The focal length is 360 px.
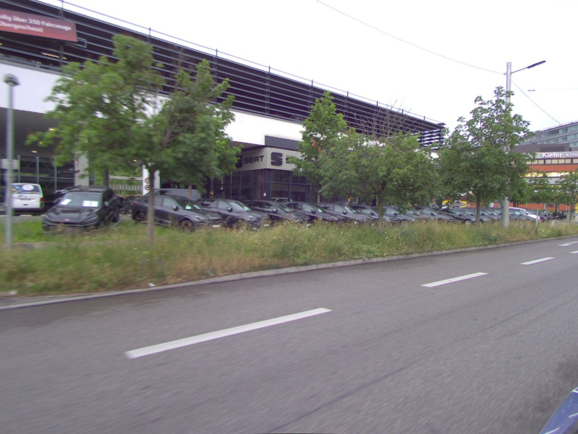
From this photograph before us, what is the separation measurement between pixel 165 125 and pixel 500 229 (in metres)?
21.1

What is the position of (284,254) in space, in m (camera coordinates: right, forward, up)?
(-0.11, 10.08, -1.01)

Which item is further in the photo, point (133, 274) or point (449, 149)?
point (449, 149)

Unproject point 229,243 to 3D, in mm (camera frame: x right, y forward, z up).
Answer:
(-1582, 9587, -675)

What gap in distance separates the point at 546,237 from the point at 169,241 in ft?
78.5

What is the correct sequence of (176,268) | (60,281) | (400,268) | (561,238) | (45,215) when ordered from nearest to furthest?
(60,281)
(176,268)
(400,268)
(45,215)
(561,238)

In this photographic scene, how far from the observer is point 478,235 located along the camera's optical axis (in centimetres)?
1800

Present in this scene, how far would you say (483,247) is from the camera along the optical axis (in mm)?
16989

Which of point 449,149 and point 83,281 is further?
point 449,149

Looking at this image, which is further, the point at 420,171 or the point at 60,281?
the point at 420,171

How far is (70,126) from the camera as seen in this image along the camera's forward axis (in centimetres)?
745

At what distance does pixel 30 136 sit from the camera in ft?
24.8

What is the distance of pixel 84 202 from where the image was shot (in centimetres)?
1385

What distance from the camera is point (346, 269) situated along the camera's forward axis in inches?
391

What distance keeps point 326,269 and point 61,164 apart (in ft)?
22.2

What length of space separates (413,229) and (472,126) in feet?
30.4

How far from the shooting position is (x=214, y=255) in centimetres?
899

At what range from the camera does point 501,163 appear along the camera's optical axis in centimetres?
2035

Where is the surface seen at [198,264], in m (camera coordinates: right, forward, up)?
(-2.12, 8.49, -1.07)

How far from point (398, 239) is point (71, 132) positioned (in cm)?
1114

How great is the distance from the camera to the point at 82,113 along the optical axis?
24.8 ft

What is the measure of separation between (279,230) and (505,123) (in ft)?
52.1

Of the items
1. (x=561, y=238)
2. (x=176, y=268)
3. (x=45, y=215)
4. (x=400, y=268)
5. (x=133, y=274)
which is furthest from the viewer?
(x=561, y=238)
